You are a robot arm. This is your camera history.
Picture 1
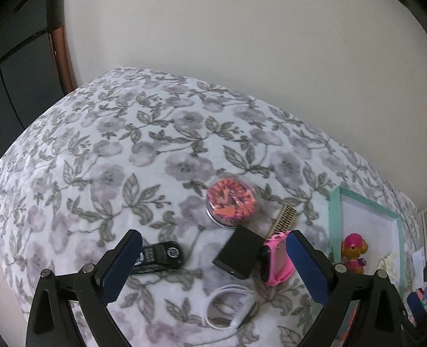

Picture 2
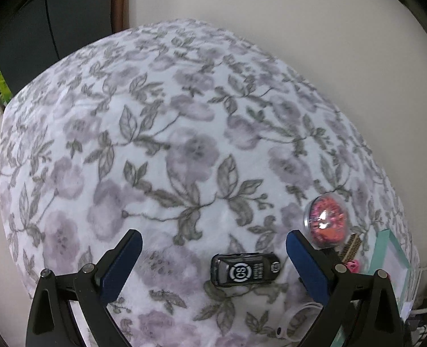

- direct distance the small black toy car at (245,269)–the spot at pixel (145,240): 9.8 centimetres
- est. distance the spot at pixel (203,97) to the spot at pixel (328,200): 22.5 centimetres
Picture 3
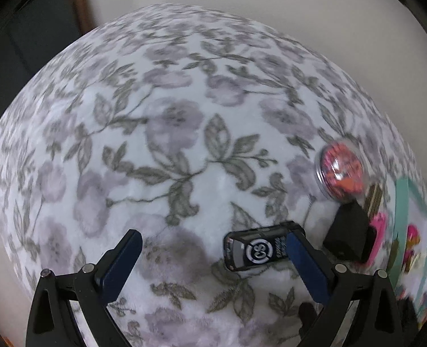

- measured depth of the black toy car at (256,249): 11.0 centimetres
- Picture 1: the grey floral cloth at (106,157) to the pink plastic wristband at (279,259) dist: 31.0 centimetres
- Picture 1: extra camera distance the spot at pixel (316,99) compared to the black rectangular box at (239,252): 18.7 centimetres
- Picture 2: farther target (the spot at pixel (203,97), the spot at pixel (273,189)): the spot at pixel (203,97)
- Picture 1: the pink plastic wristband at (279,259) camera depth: 19.0 centimetres
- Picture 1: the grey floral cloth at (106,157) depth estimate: 26.0 centimetres
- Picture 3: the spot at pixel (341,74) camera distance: 25.8 centimetres
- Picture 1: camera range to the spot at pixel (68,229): 17.6 centimetres
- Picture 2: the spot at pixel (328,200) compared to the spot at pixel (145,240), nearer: the spot at pixel (145,240)
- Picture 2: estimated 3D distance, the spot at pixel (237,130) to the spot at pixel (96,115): 20.5 centimetres
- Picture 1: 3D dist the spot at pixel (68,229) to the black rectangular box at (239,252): 23.6 centimetres
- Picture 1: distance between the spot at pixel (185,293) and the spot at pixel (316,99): 47.6 centimetres
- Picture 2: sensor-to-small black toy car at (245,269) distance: 13.3 centimetres
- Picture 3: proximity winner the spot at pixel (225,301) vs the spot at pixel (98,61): the spot at pixel (225,301)
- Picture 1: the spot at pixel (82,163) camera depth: 24.6 centimetres
